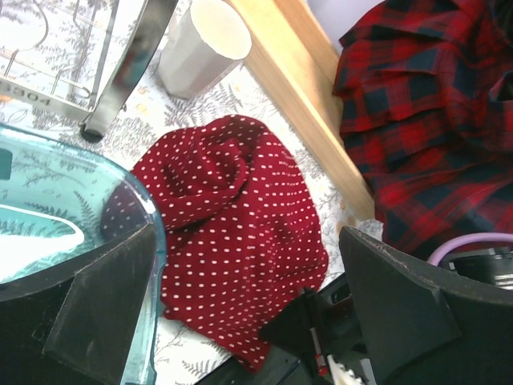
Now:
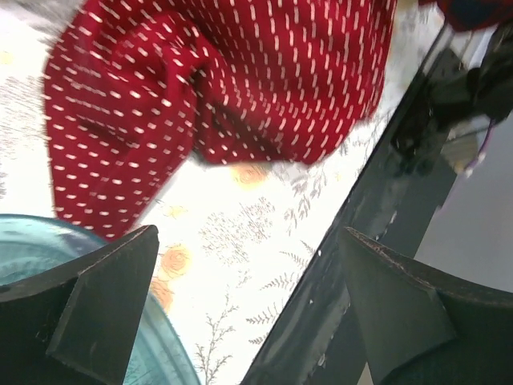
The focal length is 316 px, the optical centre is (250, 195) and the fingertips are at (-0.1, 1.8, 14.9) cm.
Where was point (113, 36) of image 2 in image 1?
[215, 140]
